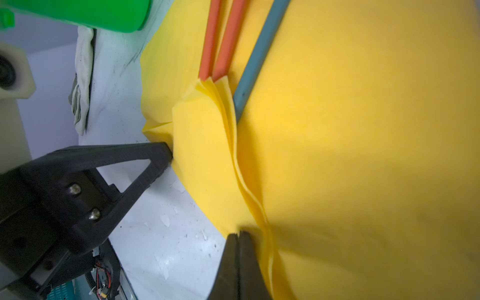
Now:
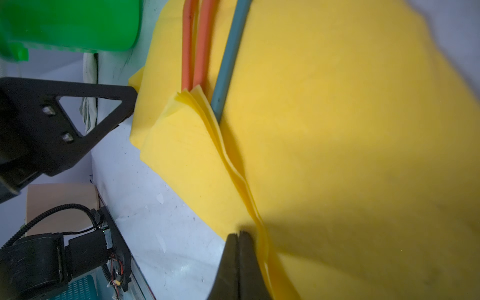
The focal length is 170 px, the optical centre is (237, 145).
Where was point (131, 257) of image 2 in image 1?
[121, 269]
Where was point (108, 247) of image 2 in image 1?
[94, 254]
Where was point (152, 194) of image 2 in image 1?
[154, 212]
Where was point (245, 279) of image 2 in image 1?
on the gripper
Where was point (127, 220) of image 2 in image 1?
[120, 230]
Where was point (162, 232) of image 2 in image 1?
[164, 257]
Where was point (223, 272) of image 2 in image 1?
on the gripper
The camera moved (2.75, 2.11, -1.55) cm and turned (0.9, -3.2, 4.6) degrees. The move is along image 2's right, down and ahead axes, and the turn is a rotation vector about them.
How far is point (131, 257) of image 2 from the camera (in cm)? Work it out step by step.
Same point in image 1: (121, 269)
Lens distortion: small, but non-square pixels can throw off triangulation
Estimated depth ≈ 27.2 cm
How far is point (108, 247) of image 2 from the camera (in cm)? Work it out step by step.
Same point in image 1: (94, 254)
Lens distortion: small, but non-square pixels can throw off triangulation
Estimated depth ≈ 31.9 cm
